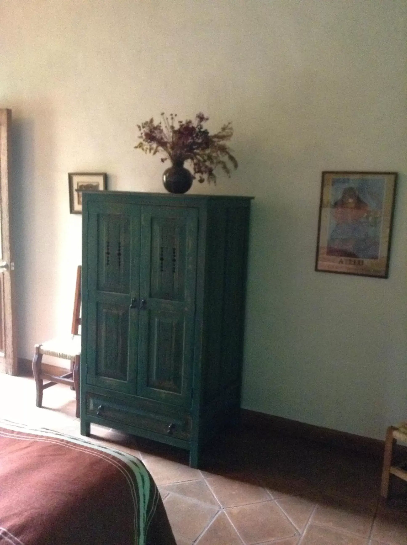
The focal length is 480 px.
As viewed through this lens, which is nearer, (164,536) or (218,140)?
(164,536)

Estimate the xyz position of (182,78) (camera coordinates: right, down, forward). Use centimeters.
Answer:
(-15, -132, 330)

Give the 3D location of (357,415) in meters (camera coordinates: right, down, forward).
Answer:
(0.97, 0.90, 3.05)

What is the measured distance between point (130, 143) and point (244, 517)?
255 cm

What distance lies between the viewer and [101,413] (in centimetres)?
311

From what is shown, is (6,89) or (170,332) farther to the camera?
(6,89)

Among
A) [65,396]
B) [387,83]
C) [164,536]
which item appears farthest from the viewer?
[65,396]

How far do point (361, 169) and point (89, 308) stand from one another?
6.12 feet

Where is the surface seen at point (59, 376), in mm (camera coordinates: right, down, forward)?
(-1209, 871, 4059)

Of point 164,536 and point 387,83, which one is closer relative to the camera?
point 164,536

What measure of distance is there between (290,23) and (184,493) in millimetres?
2807

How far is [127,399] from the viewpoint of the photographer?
3002mm

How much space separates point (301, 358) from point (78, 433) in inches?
61.8

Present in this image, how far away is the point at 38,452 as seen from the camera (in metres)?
1.70

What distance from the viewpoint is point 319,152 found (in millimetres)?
2977

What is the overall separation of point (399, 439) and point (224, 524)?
1.00 m

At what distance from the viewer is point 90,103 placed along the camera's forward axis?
3648mm

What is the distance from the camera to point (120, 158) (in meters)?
3.59

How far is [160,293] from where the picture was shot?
2.81m

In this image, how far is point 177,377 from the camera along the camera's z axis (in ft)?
9.29

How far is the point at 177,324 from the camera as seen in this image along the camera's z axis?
279 centimetres

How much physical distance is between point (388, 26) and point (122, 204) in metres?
1.81

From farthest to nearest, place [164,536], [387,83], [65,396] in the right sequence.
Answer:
[65,396]
[387,83]
[164,536]
